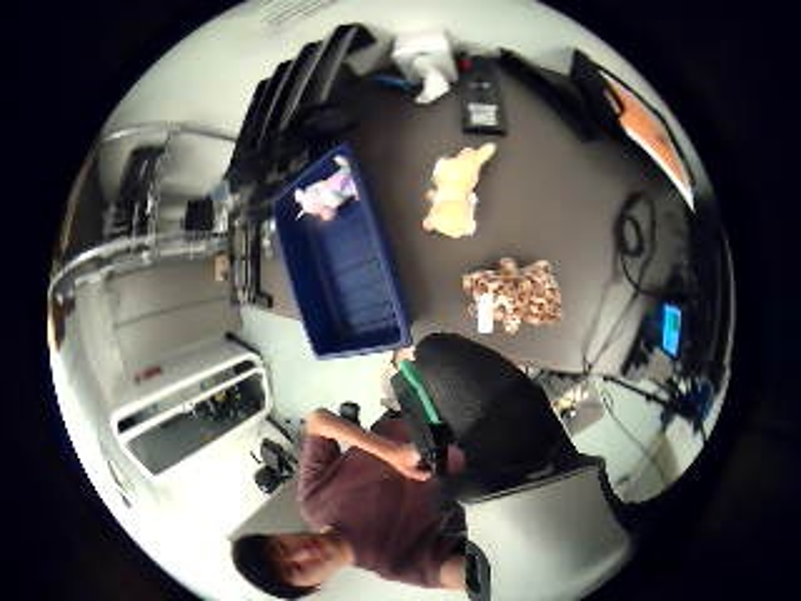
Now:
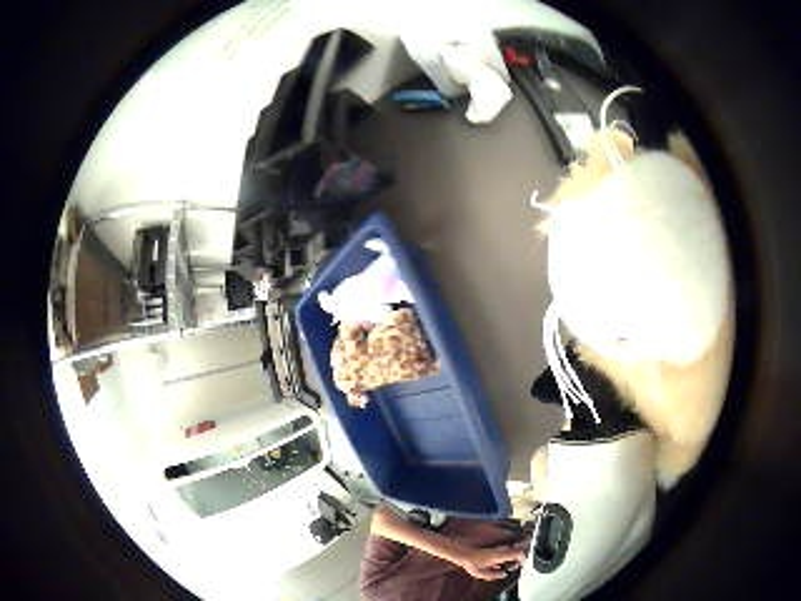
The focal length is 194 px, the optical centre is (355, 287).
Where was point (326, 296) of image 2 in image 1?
[300, 192]
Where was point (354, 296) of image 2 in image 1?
[318, 195]
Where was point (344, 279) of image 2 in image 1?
[314, 182]
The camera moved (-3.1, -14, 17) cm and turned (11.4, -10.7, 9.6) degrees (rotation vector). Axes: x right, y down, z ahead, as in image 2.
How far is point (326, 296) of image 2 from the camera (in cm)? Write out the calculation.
In image 1: (300, 192)
Lens distortion: too large to triangulate
Depth ~ 36.0 cm
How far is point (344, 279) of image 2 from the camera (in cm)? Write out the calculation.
In image 1: (314, 182)
Lens distortion: too large to triangulate
Depth ~ 34.7 cm
